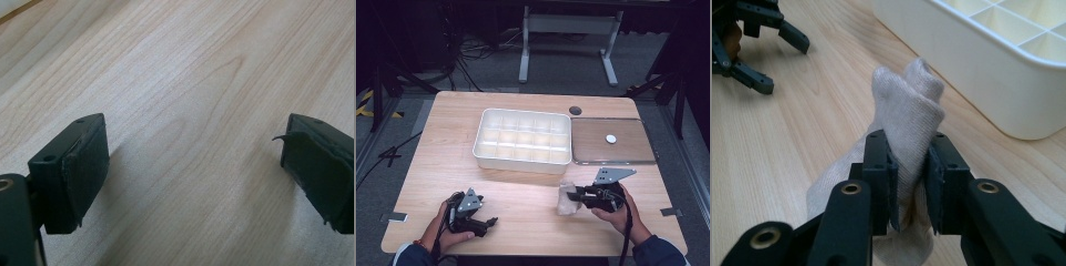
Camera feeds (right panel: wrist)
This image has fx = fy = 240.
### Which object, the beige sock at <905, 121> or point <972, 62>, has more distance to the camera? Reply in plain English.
That's point <972, 62>.

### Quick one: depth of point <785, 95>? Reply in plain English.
It's about 265 mm away.

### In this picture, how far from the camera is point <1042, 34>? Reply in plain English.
182 mm from the camera.

